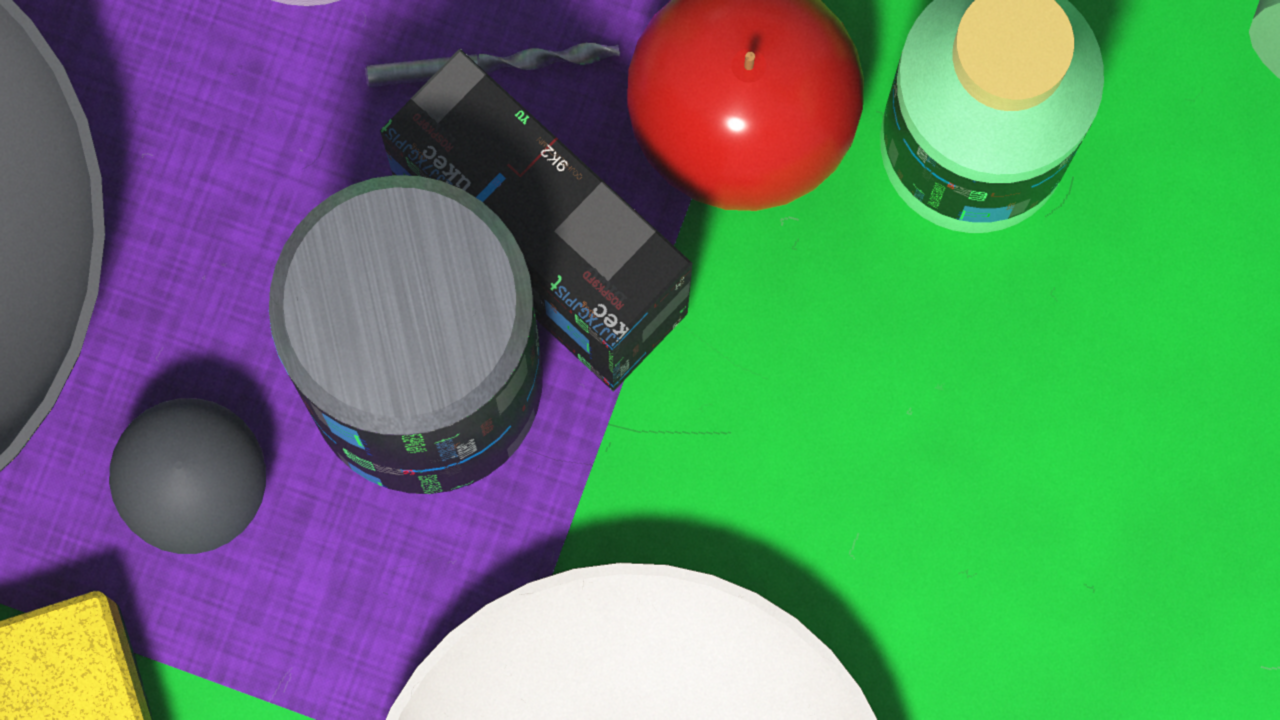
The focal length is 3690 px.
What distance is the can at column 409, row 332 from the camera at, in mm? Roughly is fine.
918
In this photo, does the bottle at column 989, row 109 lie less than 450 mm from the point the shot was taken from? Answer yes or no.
no
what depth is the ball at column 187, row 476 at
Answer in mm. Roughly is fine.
992
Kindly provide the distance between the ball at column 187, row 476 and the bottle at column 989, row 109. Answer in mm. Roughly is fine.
236
